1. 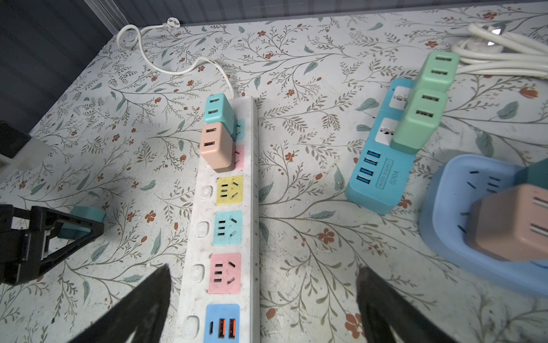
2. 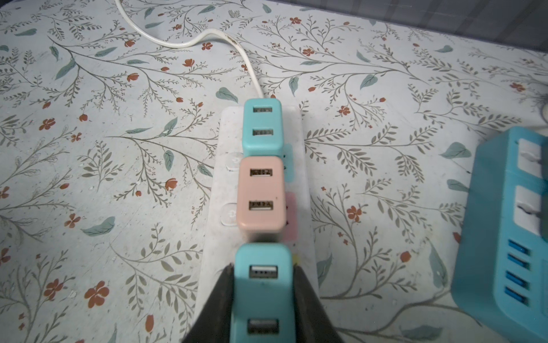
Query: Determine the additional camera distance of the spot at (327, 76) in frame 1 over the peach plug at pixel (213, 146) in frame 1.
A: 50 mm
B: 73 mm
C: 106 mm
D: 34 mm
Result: C
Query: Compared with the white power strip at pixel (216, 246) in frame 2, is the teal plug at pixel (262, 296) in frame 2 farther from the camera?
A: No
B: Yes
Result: A
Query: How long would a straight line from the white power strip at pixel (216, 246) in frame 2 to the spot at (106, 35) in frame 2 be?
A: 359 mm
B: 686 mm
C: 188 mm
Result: A
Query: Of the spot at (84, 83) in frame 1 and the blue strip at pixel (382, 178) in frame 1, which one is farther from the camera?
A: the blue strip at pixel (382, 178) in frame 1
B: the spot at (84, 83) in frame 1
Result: B
